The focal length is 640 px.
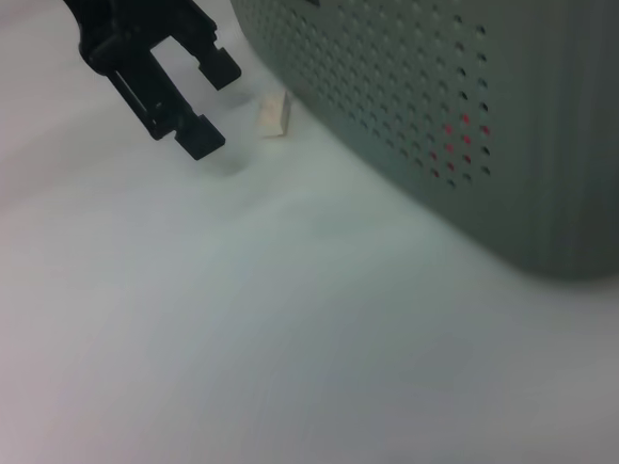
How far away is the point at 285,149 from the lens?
1.249 feet

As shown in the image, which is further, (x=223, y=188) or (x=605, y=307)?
(x=223, y=188)

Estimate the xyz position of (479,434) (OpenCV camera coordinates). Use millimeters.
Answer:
(65, 77, 247)

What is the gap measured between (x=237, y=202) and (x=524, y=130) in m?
0.18

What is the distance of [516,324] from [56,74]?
0.39 metres

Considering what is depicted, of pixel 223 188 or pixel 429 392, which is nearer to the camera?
pixel 429 392

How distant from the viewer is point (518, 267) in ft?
0.94

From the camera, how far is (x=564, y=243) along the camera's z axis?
248 mm

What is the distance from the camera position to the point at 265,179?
368 mm

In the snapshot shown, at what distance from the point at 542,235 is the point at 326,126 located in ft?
0.55

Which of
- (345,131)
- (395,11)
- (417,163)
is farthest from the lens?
(345,131)

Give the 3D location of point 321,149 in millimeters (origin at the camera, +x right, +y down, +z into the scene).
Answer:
(7, -48, 373)

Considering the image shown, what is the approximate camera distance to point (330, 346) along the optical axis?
11.33 inches

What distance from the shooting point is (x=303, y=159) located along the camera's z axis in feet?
1.22

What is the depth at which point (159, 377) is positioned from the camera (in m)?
0.30

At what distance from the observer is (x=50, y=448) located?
28.8cm

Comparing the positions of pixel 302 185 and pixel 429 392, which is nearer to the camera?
pixel 429 392

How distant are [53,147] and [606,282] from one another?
0.35 m

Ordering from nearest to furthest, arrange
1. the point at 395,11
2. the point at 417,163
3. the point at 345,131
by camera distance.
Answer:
the point at 395,11, the point at 417,163, the point at 345,131

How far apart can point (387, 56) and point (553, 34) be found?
89 mm

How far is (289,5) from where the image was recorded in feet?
1.05

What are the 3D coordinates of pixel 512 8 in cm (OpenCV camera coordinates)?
(5.9, -6.5, 18.8)

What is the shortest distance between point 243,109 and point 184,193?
0.07 meters
